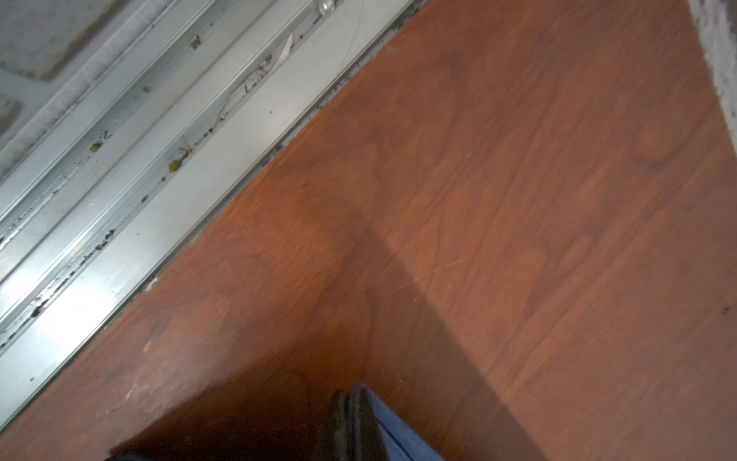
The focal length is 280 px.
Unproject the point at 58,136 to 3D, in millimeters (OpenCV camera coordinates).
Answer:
(-161, -46, 135)

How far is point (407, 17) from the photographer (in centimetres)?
14.5

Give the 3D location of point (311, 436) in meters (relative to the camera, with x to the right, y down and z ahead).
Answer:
(-0.030, 0.101, 0.140)

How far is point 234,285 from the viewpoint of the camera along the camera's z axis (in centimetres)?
12.0

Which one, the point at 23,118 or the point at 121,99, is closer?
the point at 23,118

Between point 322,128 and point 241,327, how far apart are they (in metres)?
0.092

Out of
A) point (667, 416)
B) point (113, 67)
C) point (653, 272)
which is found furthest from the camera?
point (667, 416)

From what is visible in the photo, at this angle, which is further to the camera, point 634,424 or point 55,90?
point 634,424

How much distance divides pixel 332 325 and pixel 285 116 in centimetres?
9.8

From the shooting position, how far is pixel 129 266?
12.4cm

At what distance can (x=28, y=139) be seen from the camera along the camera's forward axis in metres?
0.128

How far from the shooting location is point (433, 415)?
0.159m

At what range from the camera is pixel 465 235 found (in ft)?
0.490

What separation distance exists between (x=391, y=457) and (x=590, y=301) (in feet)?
0.487

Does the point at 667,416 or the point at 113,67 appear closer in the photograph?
the point at 113,67

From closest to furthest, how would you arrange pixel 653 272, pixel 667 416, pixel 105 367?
1. pixel 105 367
2. pixel 653 272
3. pixel 667 416

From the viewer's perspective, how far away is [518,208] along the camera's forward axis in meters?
0.156

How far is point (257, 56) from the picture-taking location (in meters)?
0.132

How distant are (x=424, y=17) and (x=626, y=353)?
233mm

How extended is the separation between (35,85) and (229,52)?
8.2cm

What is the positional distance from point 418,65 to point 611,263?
0.162 metres

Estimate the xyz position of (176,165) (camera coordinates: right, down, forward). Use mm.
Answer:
(-92, -29, 129)

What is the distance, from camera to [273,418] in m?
0.133
